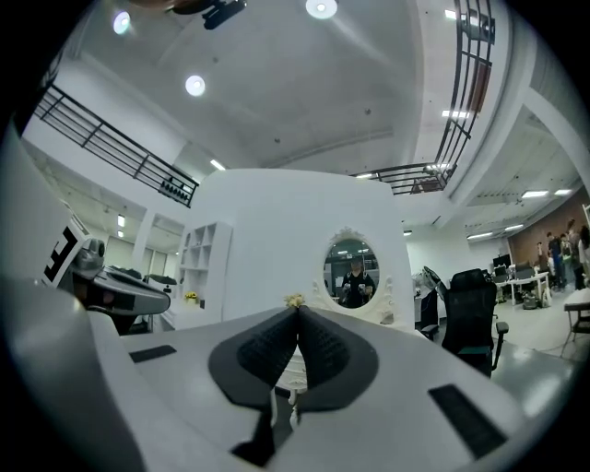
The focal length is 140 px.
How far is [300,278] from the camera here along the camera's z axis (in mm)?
1269

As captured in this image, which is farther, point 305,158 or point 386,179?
point 305,158

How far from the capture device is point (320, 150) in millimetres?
5039

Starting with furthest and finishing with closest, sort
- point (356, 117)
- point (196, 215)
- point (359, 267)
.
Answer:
point (356, 117) → point (196, 215) → point (359, 267)

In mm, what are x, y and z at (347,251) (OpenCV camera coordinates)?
(425, 125, 1200)

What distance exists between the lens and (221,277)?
1689 millimetres

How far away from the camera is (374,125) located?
3.797m

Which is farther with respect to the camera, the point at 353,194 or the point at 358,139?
the point at 358,139

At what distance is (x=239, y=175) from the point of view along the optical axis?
2407mm

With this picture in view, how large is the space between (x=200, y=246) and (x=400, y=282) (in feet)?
7.815

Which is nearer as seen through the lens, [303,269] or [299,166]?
[303,269]

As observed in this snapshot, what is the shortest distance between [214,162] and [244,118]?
205.9 centimetres

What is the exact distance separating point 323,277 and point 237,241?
1.267 m

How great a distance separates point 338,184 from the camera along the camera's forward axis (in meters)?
1.439

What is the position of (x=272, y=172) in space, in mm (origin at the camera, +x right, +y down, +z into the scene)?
(-405, -974, 1985)

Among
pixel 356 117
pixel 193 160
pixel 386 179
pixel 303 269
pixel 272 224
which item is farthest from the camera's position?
pixel 193 160

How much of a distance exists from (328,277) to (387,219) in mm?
737

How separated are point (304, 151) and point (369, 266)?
18.189ft

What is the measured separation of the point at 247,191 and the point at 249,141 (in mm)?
3997

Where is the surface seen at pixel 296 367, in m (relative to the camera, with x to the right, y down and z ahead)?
(-0.016, 0.741, 0.623)

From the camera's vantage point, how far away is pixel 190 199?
3341 mm

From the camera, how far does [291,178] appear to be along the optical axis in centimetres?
176.3

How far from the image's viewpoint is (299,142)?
4.766 meters
